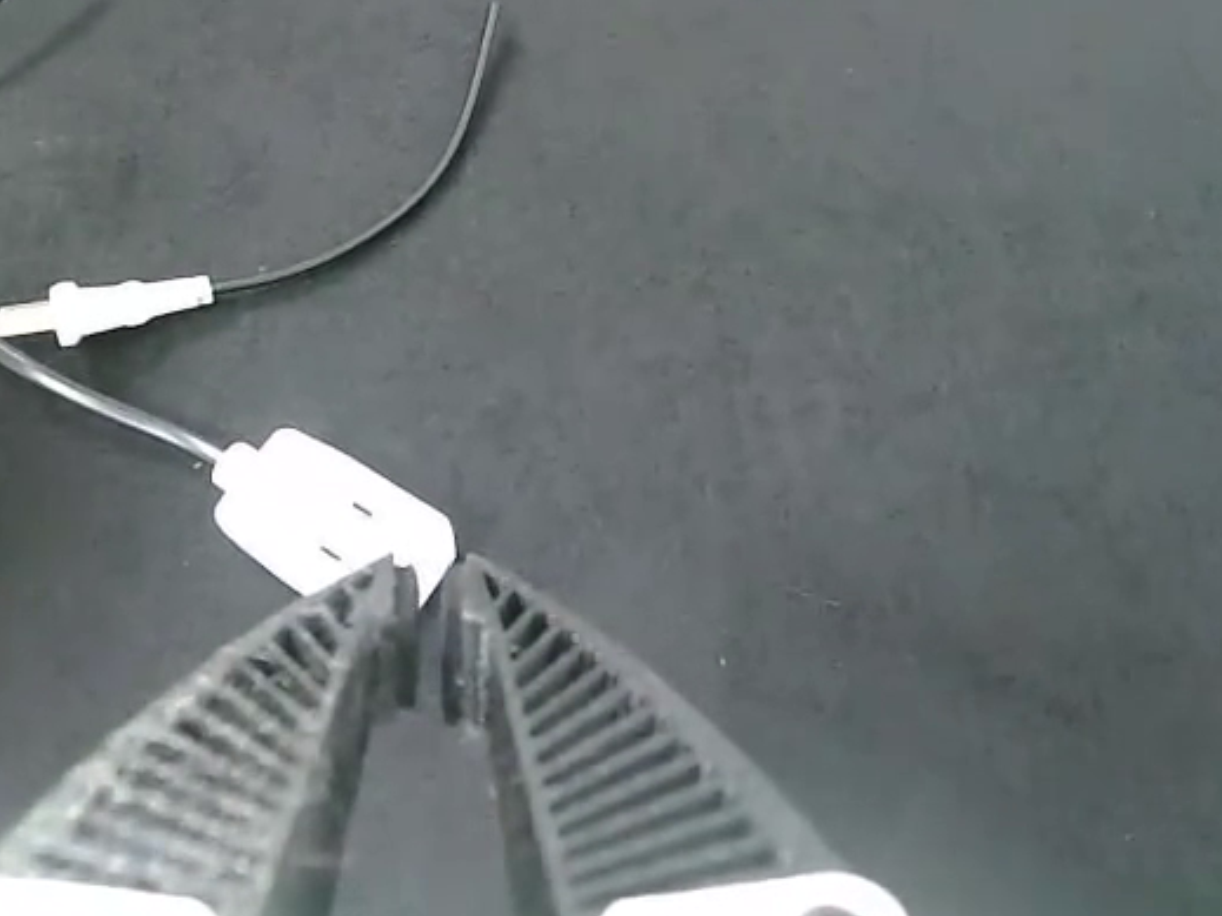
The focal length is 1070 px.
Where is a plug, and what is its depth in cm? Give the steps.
Position in the image: (302, 507)
Edges: (290, 584), (362, 467)
Size in pixels = √((362 − 290)² + (584 − 467)²) = 137 px
True size ≈ 3.0 cm
Depth = focal length × true size / size in pixels = 1070 × 3.0 / 137 = 23.4 cm
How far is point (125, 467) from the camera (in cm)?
25.9
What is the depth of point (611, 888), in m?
0.082
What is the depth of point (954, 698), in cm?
23.0
